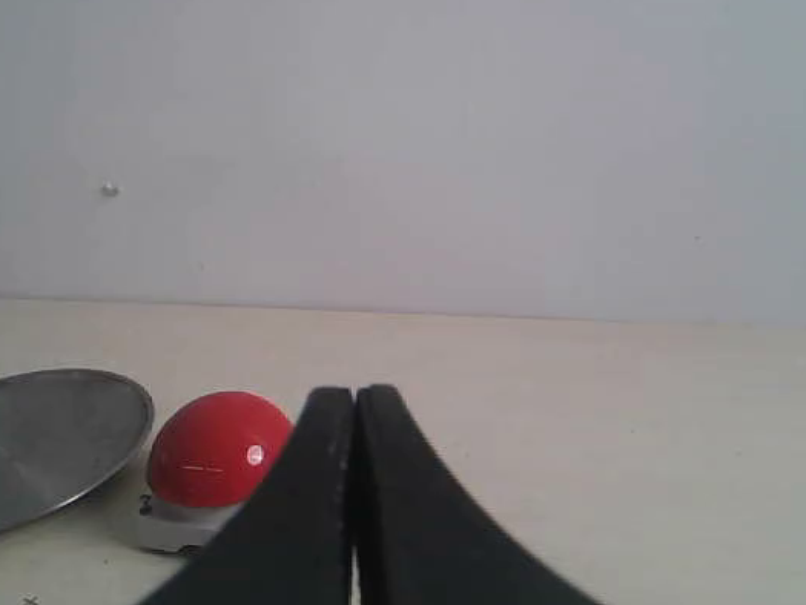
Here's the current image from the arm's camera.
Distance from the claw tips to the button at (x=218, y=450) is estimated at 34.2cm.
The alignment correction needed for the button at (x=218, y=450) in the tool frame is 7.2cm left and 19.9cm down.
